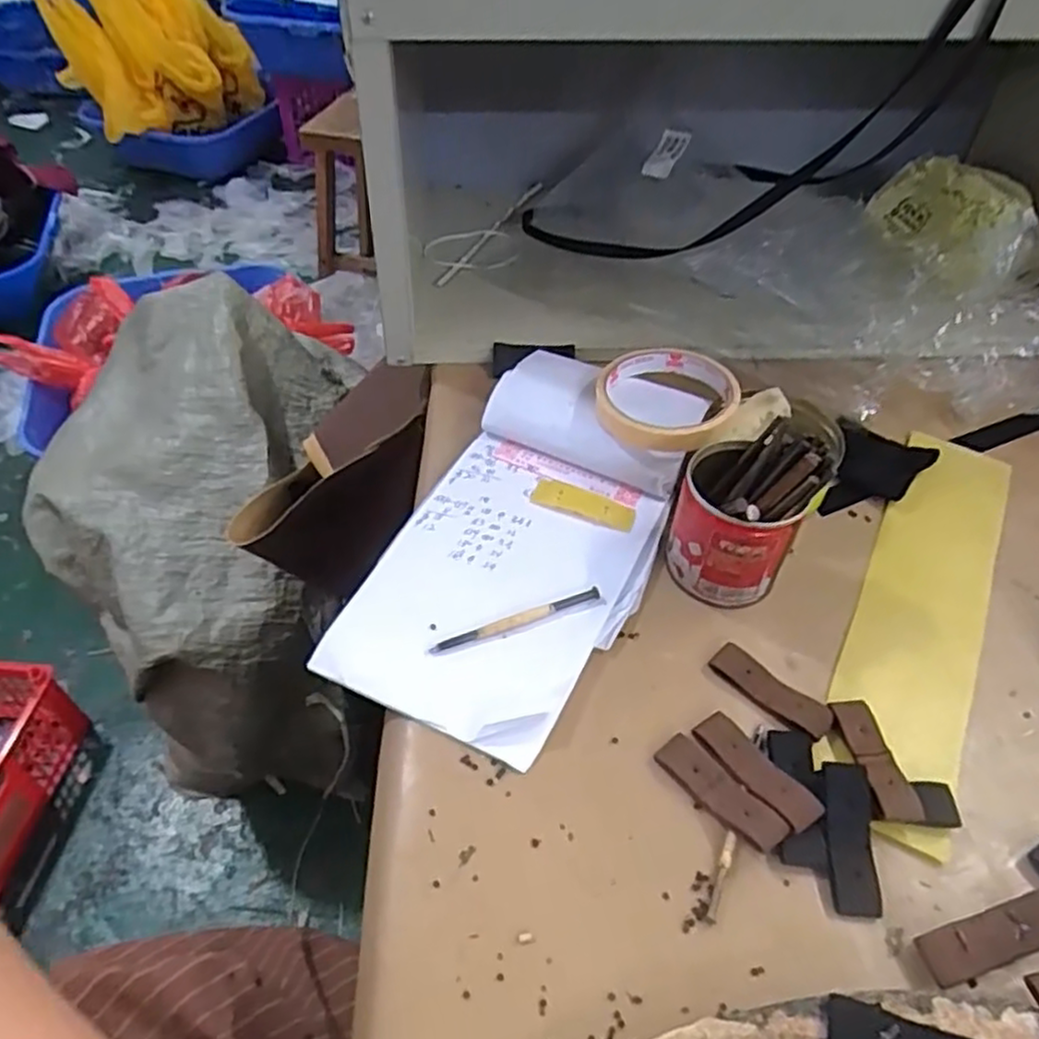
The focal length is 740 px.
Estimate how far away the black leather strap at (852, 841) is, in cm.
32.4
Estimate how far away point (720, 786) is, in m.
0.33
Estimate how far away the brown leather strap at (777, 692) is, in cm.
37.2
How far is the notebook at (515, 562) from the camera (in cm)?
42.9
